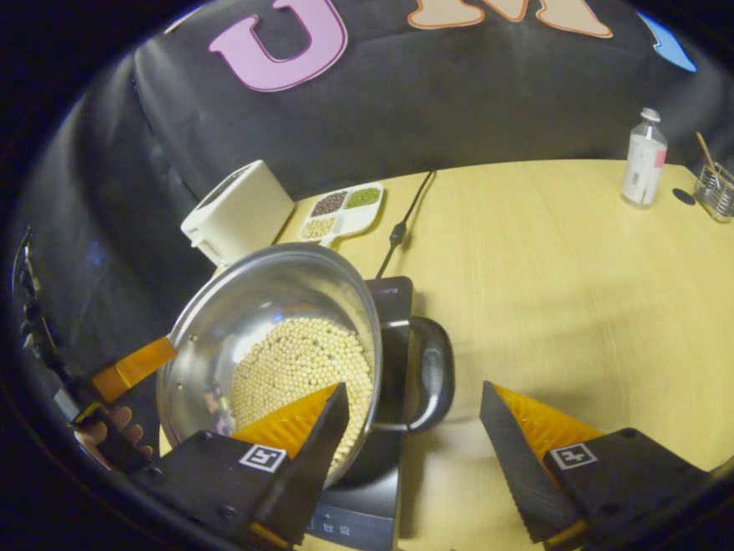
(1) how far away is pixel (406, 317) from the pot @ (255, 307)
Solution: About 0.174 m.
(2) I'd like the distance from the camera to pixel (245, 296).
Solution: Roughly 0.290 m.
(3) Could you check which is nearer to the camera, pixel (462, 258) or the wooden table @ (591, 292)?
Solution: the wooden table @ (591, 292)
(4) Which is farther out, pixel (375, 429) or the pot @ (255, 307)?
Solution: It's the pot @ (255, 307).
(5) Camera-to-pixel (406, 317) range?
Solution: It's about 0.244 m away.
